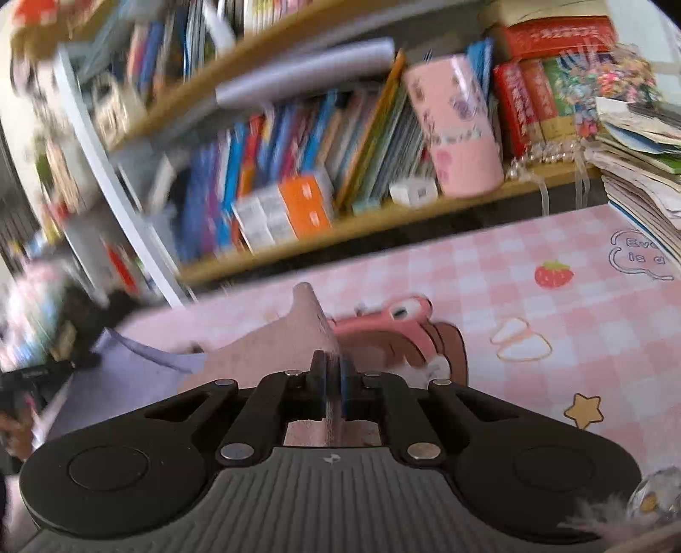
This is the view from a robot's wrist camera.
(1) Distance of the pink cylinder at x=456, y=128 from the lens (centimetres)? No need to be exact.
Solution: The pink cylinder at x=456, y=128 sits about 29 cm away.
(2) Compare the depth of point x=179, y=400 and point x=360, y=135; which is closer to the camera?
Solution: That's point x=179, y=400.
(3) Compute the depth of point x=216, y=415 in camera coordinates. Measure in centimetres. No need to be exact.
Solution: Maybe 7 cm.
